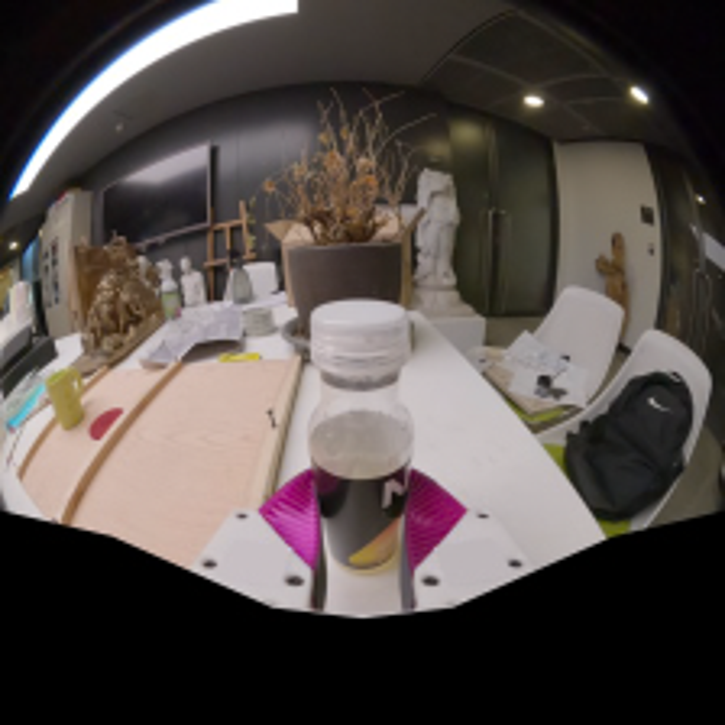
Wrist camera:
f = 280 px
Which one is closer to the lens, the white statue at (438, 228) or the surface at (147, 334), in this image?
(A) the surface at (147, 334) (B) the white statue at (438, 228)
A
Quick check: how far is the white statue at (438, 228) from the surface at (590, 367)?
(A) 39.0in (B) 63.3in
B
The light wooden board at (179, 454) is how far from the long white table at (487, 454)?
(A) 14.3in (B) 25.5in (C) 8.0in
A
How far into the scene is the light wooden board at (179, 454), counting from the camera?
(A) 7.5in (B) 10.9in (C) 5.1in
B
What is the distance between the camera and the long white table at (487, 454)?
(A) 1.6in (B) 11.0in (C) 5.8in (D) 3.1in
B
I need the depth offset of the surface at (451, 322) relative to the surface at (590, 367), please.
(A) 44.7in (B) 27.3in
A
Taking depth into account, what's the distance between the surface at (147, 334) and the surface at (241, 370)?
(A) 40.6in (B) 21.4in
B
